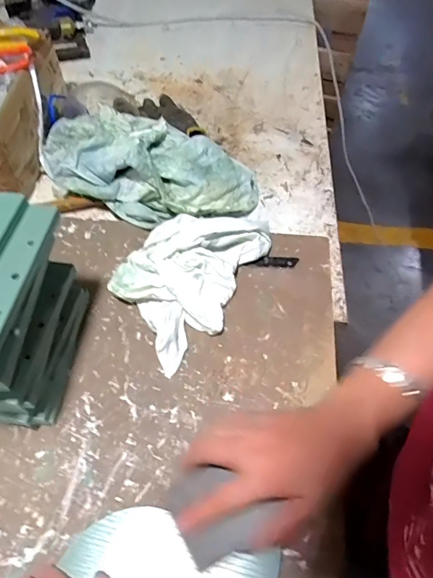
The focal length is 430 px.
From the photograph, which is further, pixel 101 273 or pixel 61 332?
pixel 101 273

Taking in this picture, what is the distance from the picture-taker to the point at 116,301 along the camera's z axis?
493 millimetres

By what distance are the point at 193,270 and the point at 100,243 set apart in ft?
0.473

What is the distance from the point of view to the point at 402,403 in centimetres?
33.3

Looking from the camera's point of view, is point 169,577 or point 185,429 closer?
point 169,577

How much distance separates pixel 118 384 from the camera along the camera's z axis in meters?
0.438

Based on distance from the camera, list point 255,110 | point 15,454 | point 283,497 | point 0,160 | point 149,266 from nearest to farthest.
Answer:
point 283,497 < point 15,454 < point 149,266 < point 0,160 < point 255,110

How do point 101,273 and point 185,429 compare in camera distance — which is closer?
point 185,429

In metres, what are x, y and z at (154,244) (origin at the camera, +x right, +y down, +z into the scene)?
(-0.074, -0.053, 0.507)

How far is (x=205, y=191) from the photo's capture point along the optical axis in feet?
1.763

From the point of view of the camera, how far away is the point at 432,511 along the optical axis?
0.678 feet

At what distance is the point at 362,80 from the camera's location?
7.580 ft

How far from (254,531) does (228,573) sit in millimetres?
42

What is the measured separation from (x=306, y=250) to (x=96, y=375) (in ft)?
0.958

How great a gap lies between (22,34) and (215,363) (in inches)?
21.71

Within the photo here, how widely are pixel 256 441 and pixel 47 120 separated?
1.827 feet

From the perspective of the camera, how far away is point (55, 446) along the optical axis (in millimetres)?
401

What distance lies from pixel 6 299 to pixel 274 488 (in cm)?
24.6

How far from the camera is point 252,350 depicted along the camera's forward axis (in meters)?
0.462

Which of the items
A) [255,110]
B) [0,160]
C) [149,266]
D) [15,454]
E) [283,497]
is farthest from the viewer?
[255,110]

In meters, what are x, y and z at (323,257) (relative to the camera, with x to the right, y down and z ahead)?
(0.134, -0.039, 0.532)

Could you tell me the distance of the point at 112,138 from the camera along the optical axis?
0.588 metres

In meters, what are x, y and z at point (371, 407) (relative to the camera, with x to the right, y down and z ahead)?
(0.121, 0.093, 0.334)
